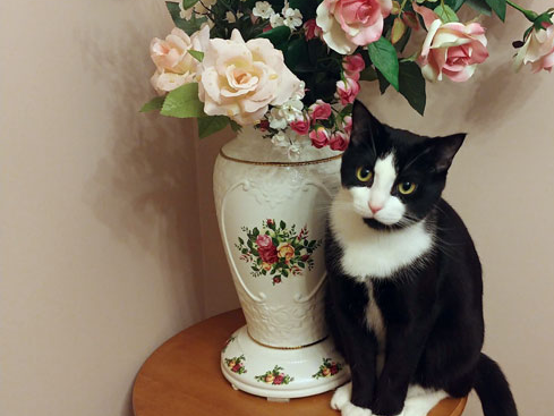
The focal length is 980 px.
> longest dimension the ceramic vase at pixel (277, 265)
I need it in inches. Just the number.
11.0
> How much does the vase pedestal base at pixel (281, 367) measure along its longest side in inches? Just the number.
5.4
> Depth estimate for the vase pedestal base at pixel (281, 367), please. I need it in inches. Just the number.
41.4
